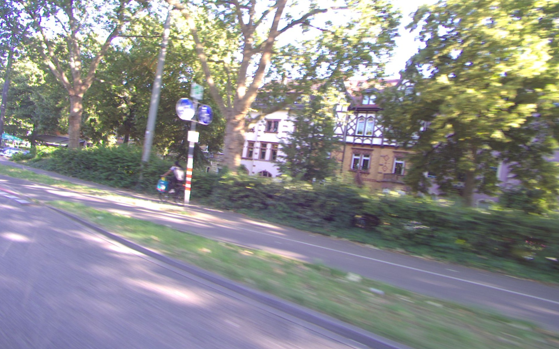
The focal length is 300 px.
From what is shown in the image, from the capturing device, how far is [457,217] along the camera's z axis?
24.8 feet

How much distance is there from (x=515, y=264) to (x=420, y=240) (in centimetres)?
203

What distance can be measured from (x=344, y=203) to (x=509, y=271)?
4048mm

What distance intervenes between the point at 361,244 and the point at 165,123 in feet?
92.4

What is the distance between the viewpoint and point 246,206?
10.8m

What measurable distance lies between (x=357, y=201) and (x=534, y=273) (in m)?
4.20

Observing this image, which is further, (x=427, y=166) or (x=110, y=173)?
(x=427, y=166)

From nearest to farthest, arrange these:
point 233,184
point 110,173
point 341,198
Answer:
point 341,198
point 233,184
point 110,173

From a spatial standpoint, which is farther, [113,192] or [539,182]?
[539,182]

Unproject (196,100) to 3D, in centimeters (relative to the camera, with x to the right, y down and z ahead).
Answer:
(-254, -219, 929)

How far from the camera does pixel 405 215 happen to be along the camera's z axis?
8245 mm

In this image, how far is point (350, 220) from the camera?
8771 mm

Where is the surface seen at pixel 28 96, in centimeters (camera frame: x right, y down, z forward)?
(-3407, -1013, 4083)

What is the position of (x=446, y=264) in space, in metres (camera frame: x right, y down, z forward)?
(3.93, 2.04, 7.10)

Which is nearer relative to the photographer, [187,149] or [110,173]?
[110,173]

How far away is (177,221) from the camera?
309 inches

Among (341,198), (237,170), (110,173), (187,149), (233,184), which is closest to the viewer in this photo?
(341,198)

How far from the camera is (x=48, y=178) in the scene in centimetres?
1390

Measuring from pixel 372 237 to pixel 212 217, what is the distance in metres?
4.82

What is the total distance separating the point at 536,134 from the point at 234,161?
17846mm

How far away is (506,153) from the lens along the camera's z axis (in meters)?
20.7

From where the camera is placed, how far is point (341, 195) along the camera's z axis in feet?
29.0

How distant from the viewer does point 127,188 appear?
584 inches
